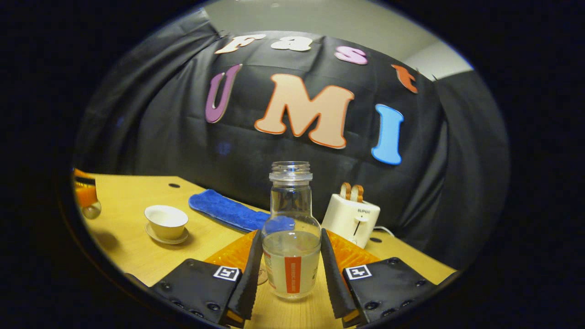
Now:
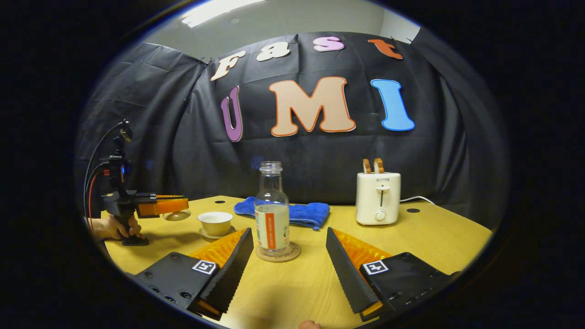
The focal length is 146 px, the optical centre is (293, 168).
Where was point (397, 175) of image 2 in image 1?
[378, 209]
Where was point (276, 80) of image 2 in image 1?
[282, 71]
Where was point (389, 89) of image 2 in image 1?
[390, 119]
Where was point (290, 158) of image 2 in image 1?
[265, 158]
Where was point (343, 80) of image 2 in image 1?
[351, 95]
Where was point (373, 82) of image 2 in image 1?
[378, 107]
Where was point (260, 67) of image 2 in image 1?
[271, 54]
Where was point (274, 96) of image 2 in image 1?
[274, 87]
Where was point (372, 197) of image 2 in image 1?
[348, 225]
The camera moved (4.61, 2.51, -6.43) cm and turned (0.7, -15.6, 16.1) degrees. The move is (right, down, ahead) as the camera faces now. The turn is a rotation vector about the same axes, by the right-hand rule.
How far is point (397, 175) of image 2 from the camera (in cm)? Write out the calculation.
Match in image 1: (378, 209)
Lens distortion: too large to triangulate
Depth ≈ 31.3 cm
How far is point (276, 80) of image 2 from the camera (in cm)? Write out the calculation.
Match in image 1: (282, 71)
Lens distortion: too large to triangulate
Depth ≈ 60.8 cm
